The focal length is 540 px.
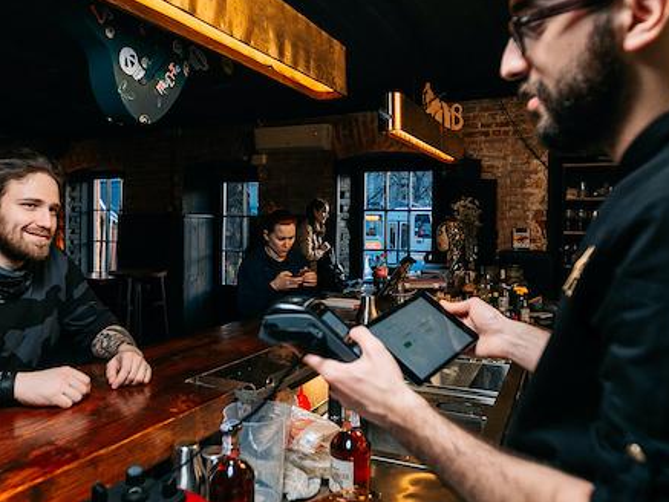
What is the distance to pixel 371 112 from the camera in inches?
290

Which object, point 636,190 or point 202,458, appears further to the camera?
point 202,458

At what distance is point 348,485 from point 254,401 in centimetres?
33

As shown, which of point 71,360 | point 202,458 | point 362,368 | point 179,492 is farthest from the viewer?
point 71,360

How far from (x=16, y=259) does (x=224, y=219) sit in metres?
6.64

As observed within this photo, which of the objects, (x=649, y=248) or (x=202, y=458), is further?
(x=202, y=458)

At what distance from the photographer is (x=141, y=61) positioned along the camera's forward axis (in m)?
2.33

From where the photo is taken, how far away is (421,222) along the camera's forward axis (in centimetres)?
724

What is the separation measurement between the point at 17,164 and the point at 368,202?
5.72 metres

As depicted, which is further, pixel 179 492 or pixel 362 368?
pixel 179 492

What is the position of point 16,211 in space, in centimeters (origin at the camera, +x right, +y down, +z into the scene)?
(-125, -15, 201)

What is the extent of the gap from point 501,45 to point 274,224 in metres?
2.60

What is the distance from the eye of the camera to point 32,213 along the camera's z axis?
2033 millimetres

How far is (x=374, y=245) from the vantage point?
292 inches

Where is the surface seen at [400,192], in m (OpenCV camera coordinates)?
(0.86, -0.81, 7.34)

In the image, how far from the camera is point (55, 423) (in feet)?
4.51

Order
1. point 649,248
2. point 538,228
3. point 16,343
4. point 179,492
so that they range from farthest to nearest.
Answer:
1. point 538,228
2. point 16,343
3. point 179,492
4. point 649,248

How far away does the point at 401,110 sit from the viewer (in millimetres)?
4049

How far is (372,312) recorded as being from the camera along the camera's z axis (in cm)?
327

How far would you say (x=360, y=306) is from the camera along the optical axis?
10.9 ft

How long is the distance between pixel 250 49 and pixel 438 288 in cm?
281

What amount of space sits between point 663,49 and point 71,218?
10.2m

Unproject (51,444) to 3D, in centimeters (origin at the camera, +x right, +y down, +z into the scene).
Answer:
(-67, 45, 123)
